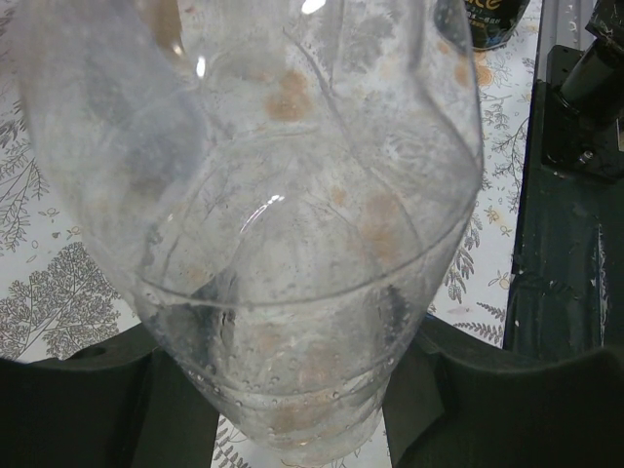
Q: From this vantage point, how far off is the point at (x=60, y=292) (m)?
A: around 0.268 m
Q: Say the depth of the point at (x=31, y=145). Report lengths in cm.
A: around 33.2 cm
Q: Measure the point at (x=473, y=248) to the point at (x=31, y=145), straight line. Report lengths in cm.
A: around 38.8 cm
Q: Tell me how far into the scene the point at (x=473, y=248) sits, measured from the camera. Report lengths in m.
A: around 0.309 m
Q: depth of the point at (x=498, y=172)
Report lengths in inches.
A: around 13.9 in
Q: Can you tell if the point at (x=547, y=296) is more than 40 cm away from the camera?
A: no
